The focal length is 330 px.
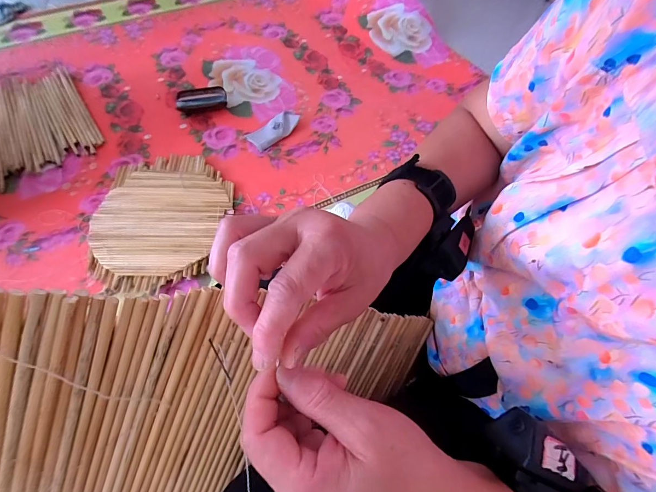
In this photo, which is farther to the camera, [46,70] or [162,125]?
[46,70]

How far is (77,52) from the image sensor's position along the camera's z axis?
1.230 metres

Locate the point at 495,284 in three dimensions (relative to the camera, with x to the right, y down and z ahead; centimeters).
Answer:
(15.2, 3.5, 29.9)

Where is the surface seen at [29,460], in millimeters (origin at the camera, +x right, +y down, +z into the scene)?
(-189, 136, 206)

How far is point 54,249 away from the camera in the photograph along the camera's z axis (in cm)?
80.6

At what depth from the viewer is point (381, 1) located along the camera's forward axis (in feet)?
4.514

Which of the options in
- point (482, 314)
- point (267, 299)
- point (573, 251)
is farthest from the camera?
point (482, 314)

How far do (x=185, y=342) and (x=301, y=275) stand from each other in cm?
11.2

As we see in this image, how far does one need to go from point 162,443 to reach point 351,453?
17.5 centimetres

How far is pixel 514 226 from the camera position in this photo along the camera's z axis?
0.826 ft

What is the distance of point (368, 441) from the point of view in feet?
0.528

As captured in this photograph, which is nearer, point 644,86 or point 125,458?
point 644,86

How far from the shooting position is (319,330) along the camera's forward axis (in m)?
0.185

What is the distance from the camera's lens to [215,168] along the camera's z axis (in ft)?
3.055

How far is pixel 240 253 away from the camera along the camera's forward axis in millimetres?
169

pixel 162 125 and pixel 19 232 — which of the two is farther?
pixel 162 125

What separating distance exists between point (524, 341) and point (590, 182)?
136 millimetres

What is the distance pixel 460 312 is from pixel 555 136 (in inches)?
7.24

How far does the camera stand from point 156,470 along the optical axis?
0.870 ft

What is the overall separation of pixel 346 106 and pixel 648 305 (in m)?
1.069

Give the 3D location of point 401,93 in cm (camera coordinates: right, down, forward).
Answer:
(26.0, -53.5, 117.8)

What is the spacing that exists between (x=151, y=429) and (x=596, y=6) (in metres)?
0.405

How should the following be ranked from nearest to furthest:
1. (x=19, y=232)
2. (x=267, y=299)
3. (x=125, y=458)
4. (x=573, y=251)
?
(x=267, y=299), (x=573, y=251), (x=125, y=458), (x=19, y=232)
